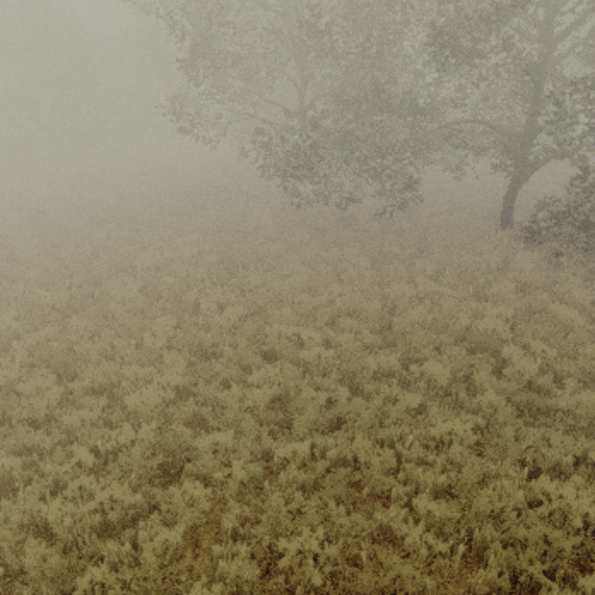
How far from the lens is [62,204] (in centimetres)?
2526

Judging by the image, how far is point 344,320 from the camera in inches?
457

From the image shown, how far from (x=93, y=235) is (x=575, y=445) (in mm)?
15514

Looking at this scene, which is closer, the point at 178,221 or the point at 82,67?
the point at 178,221

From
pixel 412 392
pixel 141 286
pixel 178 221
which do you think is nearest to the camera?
pixel 412 392

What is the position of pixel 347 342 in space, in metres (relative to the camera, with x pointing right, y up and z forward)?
(0.86, -0.86, 10.40)

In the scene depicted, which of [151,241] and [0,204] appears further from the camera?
[0,204]

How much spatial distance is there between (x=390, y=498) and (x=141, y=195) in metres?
23.8

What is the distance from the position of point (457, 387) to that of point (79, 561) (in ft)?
22.4

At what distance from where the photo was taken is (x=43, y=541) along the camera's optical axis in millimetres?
5541

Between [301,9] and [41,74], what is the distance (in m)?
30.7

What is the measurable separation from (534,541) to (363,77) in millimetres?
17731

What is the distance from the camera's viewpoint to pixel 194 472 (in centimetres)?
708

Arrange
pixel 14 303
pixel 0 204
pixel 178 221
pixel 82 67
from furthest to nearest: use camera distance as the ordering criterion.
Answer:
pixel 82 67 → pixel 0 204 → pixel 178 221 → pixel 14 303

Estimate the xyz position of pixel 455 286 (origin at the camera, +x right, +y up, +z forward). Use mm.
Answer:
(3894, 245, 14744)

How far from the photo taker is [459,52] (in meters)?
16.1

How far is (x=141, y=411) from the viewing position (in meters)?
8.21

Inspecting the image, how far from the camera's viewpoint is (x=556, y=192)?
89.9 feet

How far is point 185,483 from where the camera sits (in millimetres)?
6392

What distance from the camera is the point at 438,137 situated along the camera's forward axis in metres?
20.8

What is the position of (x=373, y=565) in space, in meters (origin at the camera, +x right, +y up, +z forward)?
(0.81, -3.00, 6.19)

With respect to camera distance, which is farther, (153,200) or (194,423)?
(153,200)
